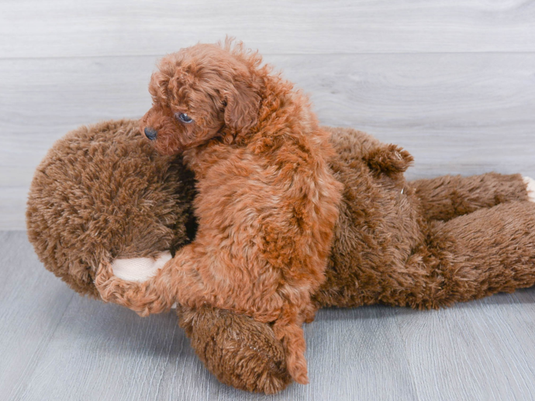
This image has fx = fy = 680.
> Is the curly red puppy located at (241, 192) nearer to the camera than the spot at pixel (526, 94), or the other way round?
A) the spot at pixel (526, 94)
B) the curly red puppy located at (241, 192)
B
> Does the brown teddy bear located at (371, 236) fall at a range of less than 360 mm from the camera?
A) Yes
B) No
B
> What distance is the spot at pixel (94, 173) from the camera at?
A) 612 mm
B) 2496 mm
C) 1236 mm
A
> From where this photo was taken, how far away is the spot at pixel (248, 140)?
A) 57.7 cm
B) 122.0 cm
A
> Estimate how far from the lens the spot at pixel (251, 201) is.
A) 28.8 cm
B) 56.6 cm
B
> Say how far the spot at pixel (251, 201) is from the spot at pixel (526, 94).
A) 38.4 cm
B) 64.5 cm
A
